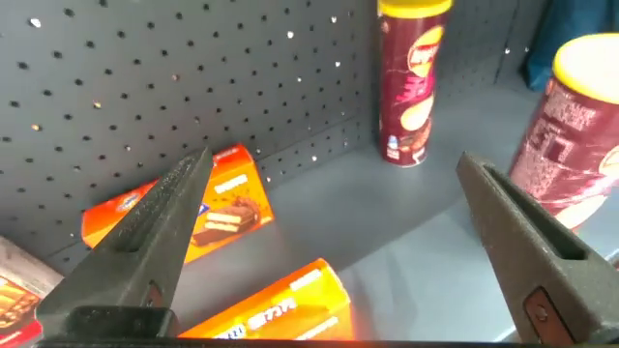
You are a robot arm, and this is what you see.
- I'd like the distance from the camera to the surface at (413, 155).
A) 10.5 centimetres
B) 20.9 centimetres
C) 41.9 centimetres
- C
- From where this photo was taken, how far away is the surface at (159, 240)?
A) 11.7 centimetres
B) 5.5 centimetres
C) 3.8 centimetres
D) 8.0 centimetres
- D
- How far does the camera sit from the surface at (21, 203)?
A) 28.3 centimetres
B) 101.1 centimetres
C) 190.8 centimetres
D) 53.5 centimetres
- A
